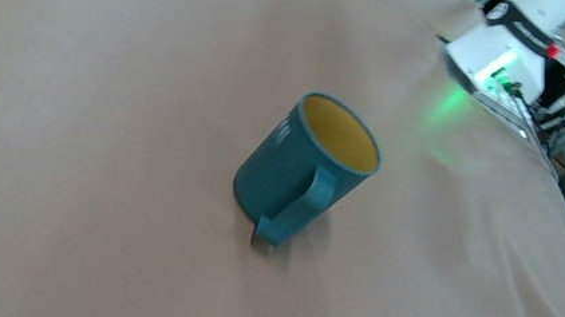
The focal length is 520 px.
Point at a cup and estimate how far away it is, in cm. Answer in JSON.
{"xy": [319, 153], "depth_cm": 36.3}
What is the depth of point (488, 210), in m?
0.699
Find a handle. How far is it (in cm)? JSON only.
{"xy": [277, 228], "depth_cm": 39.0}
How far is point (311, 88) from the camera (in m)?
0.624
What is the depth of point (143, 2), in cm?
53.5
